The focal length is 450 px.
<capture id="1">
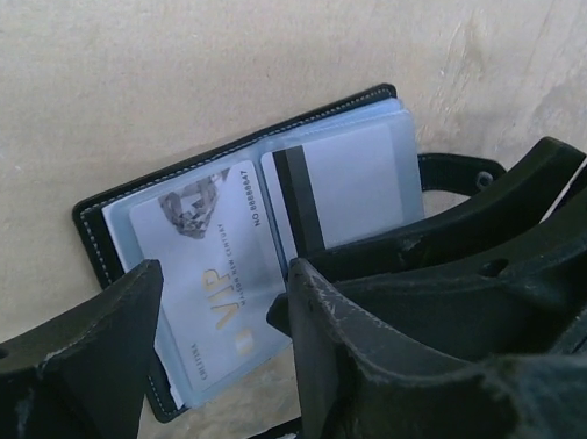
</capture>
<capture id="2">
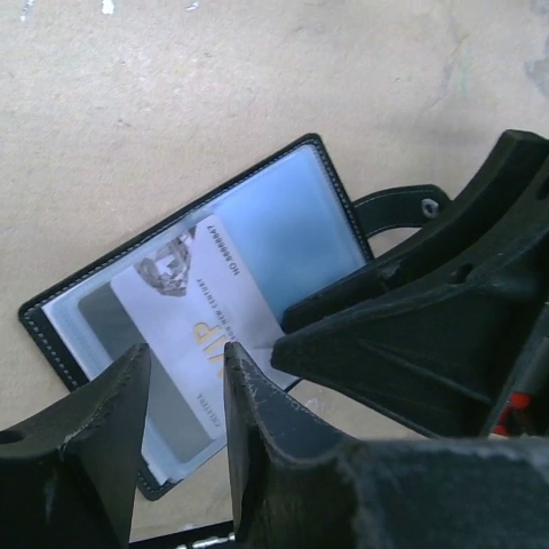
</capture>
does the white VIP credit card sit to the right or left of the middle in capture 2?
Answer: Left.
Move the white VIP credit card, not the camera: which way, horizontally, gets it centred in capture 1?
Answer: Right.
